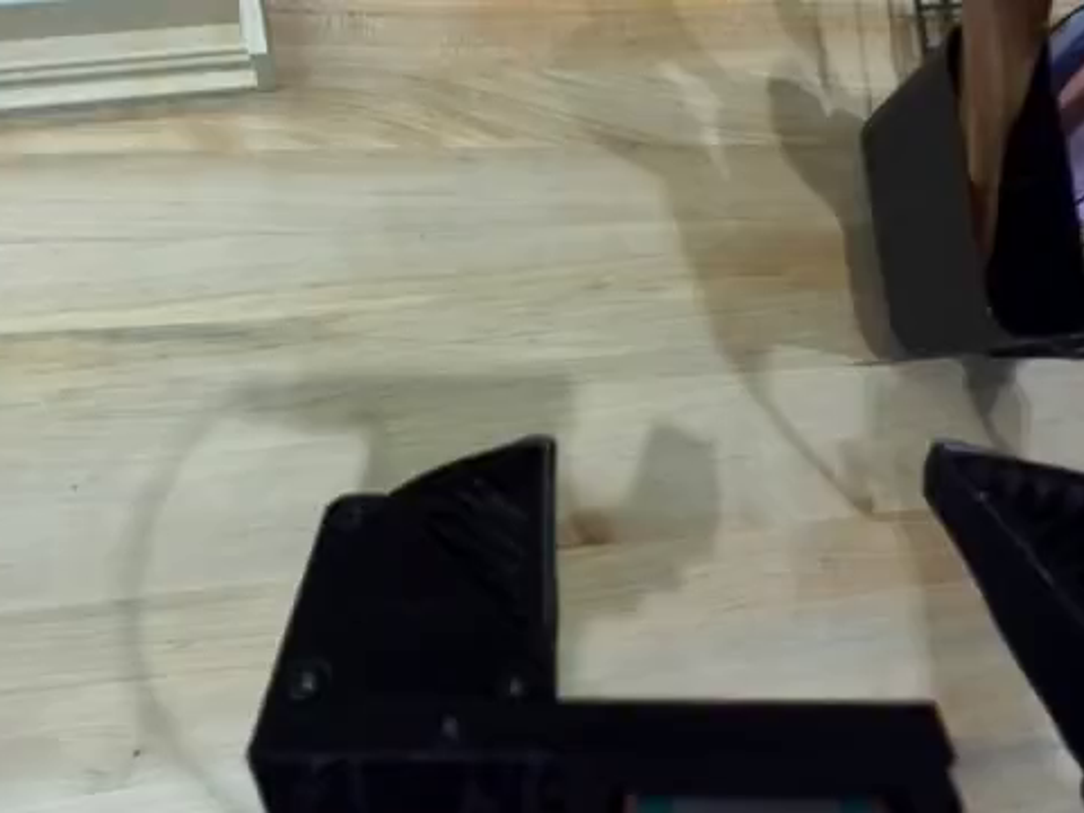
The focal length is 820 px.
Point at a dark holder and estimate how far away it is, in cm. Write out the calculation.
Location: (958, 315)
Edges: (946, 48), (995, 351)
Apparent span = √((995 - 946)² + (351 - 48)²) = 307 px
Physical span ≈ 14.8 cm
Depth = focal length × physical span / apparent span = 820 × 14.8 / 307 = 39.5 cm
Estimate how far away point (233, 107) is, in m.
0.44
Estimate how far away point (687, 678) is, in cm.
46.3
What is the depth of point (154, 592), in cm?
41.3
